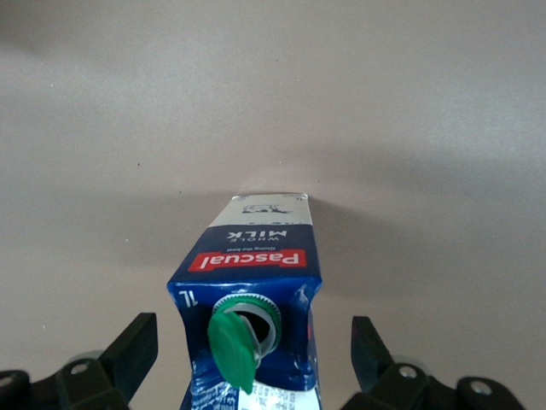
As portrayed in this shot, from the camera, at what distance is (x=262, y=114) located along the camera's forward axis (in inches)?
12.26

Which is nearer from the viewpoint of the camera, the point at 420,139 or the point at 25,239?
the point at 420,139

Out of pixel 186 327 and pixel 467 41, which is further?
pixel 467 41

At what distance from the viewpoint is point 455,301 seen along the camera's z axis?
0.35 meters

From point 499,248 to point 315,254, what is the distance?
0.27 metres

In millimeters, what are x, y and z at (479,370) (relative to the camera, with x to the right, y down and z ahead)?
(232, 184, 374)

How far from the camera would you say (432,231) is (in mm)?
335

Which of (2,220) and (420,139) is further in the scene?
(2,220)

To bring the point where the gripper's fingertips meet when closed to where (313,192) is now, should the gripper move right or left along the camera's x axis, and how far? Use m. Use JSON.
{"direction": "right", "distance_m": 0.048}

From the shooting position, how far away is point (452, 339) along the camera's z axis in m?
0.36

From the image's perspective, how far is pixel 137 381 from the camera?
0.13 meters

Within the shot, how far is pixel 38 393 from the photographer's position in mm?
99

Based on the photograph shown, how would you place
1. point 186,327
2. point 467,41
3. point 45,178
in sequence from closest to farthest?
point 186,327 < point 467,41 < point 45,178

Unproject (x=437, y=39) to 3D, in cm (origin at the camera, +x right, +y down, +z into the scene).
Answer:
(14.4, -15.0, 29.1)

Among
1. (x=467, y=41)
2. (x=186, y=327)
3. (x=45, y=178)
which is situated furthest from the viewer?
(x=45, y=178)

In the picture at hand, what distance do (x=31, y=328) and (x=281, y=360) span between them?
375 mm

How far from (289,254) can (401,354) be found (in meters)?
0.28

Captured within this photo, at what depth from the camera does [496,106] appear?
0.30 metres

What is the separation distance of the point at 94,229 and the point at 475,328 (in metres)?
0.43

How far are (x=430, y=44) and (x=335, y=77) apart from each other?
0.287 feet

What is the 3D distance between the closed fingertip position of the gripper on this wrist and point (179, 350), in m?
0.26

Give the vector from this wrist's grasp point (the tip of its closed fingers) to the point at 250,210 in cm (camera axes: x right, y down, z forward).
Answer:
(-1.0, -6.1, 10.0)

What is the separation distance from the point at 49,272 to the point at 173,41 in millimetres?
278

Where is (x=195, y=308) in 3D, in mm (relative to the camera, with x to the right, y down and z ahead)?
(-36, 45, 148)

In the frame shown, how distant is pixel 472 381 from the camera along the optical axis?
100 mm

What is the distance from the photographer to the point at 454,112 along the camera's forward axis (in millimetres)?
306

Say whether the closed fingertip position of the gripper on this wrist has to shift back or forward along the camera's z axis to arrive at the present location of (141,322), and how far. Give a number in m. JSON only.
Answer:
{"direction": "back", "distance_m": 0.028}
